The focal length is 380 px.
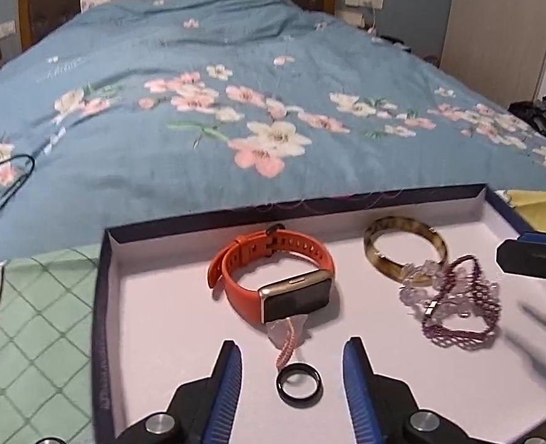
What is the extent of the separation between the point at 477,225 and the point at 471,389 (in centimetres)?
16.3

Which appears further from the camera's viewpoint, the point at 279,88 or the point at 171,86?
the point at 279,88

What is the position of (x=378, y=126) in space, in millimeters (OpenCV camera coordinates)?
(193, -179, 675)

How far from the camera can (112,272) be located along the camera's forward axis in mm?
215

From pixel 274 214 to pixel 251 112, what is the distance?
394 millimetres

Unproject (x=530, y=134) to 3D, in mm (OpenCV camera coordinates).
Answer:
(617, -225, 760)

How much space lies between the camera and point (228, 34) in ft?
4.455

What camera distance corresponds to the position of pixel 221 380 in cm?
9.6

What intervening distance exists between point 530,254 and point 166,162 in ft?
1.290

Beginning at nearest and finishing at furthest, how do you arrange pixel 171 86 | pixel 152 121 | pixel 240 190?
pixel 240 190 < pixel 152 121 < pixel 171 86

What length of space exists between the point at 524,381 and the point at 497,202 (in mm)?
159

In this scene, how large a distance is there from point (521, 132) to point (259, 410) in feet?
2.935

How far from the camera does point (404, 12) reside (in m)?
2.142

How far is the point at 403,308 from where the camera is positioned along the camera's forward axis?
0.219 metres

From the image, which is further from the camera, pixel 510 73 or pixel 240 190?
pixel 510 73

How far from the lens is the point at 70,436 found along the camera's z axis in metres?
0.144

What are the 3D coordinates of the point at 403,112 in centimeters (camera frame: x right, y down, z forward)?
(28.0, -24.2, 77.7)

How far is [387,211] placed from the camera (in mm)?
276

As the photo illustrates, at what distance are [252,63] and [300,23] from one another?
786 mm

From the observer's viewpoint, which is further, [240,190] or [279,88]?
[279,88]

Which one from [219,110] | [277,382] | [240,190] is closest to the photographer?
[277,382]

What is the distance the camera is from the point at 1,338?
183 mm

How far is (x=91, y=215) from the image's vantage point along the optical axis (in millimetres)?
380
